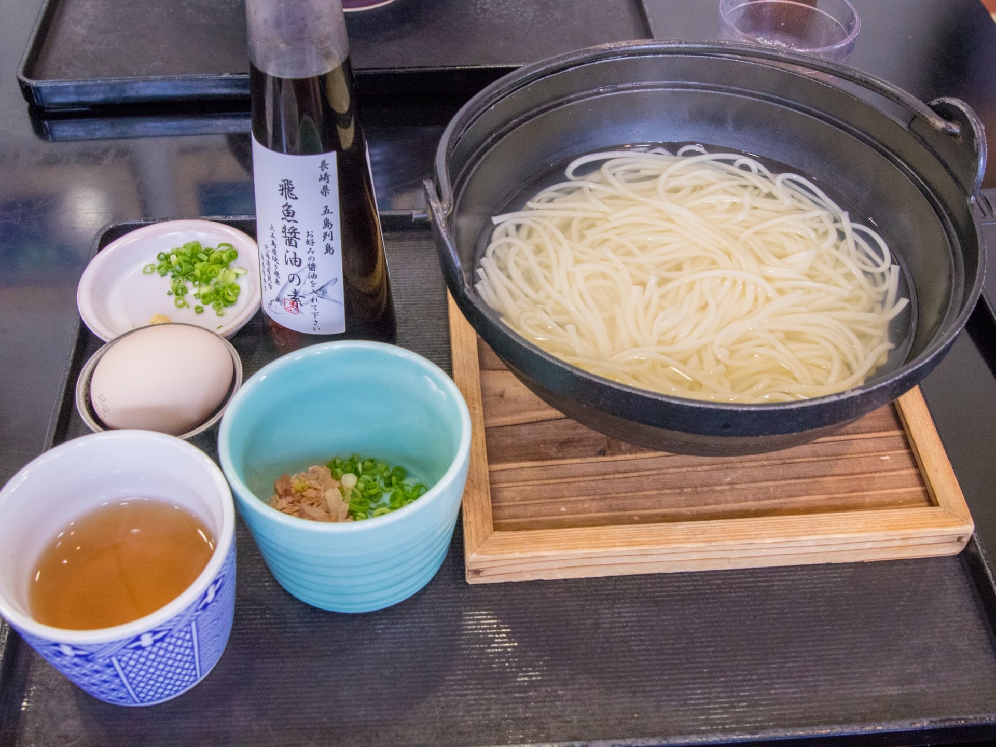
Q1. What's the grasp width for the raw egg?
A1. 43 mm or so.

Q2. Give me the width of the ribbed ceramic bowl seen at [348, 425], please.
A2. Roughly 86 mm.

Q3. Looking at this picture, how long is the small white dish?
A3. That's around 82 mm.

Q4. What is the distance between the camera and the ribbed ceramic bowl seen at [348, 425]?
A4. Approximately 443 mm.

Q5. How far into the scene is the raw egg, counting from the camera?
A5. It's roughly 441 mm from the lens.

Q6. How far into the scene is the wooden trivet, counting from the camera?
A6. Its depth is about 446 mm.

